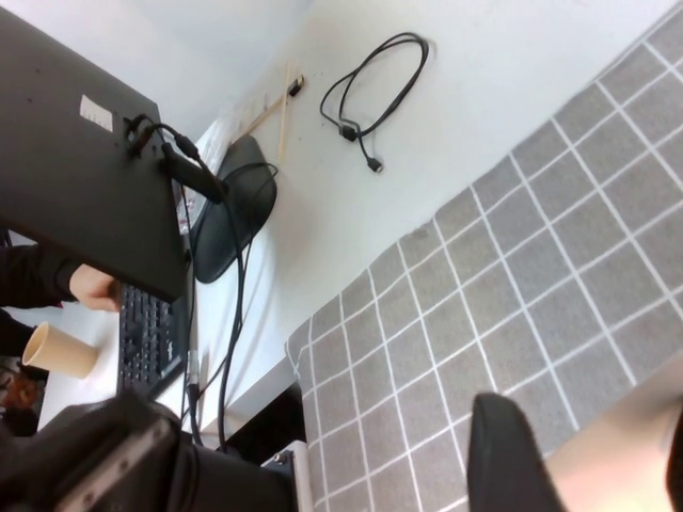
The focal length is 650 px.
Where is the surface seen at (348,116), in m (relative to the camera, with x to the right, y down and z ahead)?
(0.010, -0.173, 0.732)

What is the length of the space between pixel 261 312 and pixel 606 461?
16.66 inches

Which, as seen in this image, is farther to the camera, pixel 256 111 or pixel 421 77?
pixel 256 111

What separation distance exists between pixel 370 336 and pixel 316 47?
50.9 cm

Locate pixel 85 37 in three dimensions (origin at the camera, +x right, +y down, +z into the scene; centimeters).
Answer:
(-40.1, -36.8, 103.3)

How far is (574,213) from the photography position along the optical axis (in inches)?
16.73

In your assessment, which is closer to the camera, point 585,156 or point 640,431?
point 640,431

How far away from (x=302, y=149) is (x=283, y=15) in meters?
0.346

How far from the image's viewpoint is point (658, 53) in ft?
1.398

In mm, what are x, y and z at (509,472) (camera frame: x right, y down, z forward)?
(23, 27, 87)

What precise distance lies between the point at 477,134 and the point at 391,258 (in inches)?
4.95

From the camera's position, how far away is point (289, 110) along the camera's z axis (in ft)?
2.844

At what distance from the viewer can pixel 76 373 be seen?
1008mm

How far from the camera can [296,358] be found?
1.972ft

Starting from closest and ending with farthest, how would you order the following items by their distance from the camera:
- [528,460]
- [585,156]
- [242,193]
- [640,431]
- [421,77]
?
[528,460] → [640,431] → [585,156] → [421,77] → [242,193]

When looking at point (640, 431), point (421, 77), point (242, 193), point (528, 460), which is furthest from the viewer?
point (242, 193)

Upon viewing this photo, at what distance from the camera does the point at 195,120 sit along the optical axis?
46.10 inches

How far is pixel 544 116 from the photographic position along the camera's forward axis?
1.584 feet

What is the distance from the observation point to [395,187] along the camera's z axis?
1.975 ft

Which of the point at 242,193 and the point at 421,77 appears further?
the point at 242,193

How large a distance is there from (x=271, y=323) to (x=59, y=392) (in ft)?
1.960

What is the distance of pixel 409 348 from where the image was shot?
19.30 inches

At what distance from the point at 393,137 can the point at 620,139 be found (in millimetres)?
259
